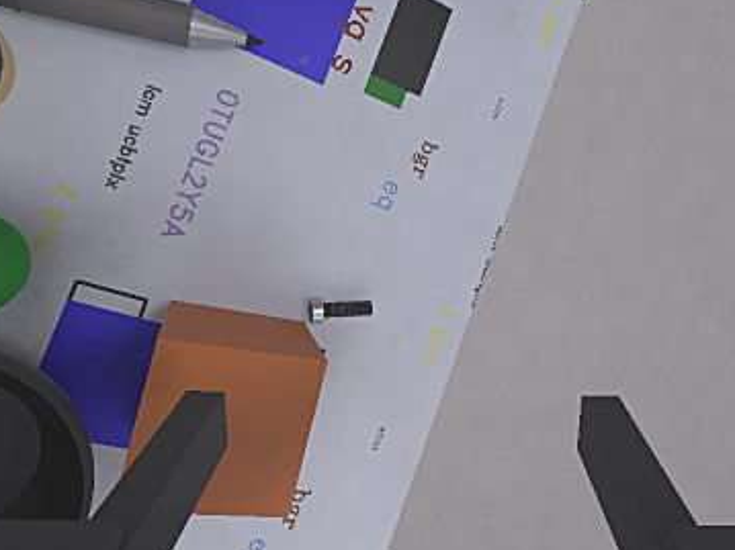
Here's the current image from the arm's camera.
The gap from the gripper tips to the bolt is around 14.2cm.
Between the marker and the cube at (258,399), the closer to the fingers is the cube.
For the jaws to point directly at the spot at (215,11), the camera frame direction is up.
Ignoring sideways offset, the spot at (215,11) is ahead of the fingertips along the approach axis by 14.7cm.
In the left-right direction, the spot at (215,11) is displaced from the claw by 8.8cm left.
